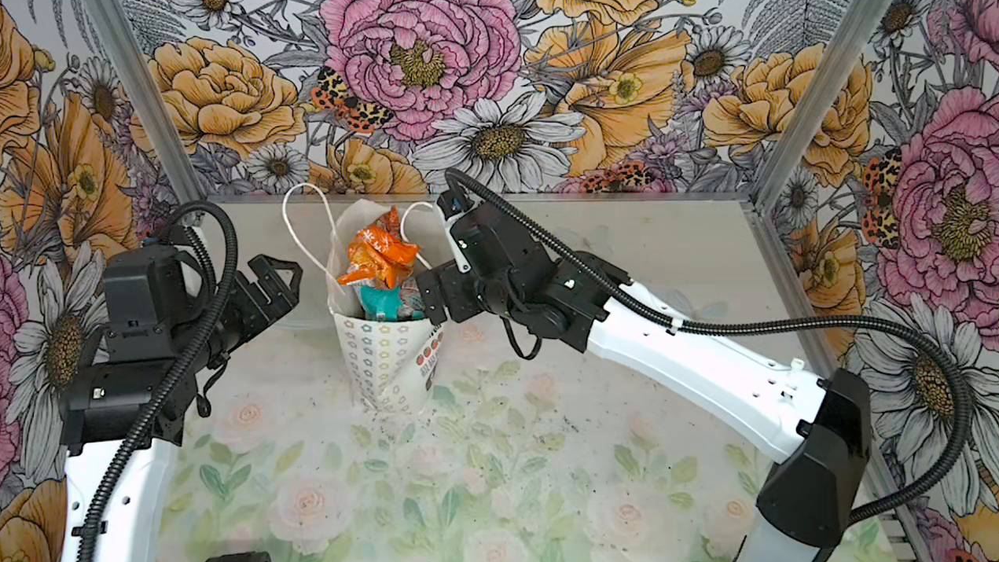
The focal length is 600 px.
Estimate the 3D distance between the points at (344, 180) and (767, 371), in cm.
94.2
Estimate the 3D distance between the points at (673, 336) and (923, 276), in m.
0.612
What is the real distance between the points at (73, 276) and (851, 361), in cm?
125.7
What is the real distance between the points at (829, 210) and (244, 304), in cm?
101.2
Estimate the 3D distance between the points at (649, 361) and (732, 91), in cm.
77.4
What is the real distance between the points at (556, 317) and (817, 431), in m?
0.212
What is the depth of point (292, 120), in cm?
113.0
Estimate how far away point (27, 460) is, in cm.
78.6
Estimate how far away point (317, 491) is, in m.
0.863
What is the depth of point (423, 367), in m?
0.909
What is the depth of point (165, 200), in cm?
117.6
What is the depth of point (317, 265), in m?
0.767
